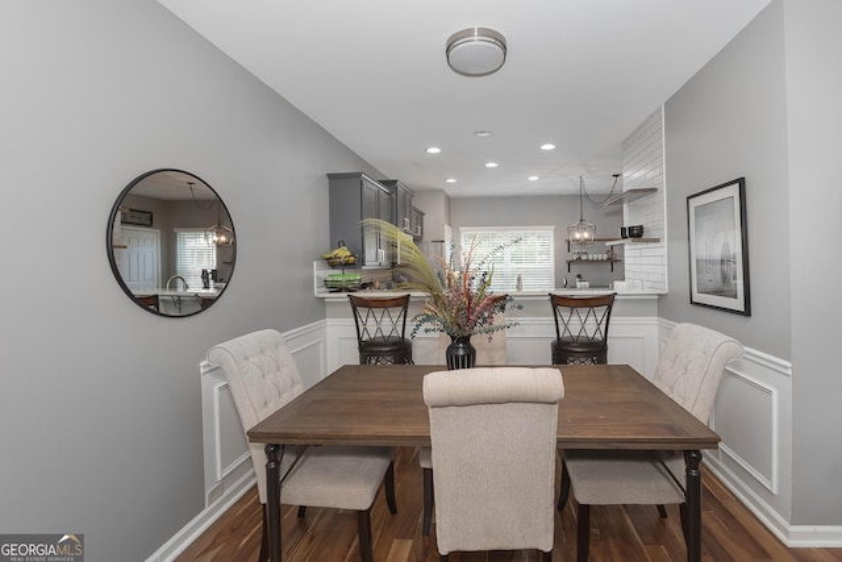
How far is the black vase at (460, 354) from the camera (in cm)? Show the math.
Endpoints: (460, 335), (460, 369)
Real size ≈ 16.2 cm
Size in the image = 369 - 335 = 34 px
Focal length ≈ 460 px
Distance from the camera = focal length · real size / size in the image = 460 · 16.2 / 34 = 219.2 cm
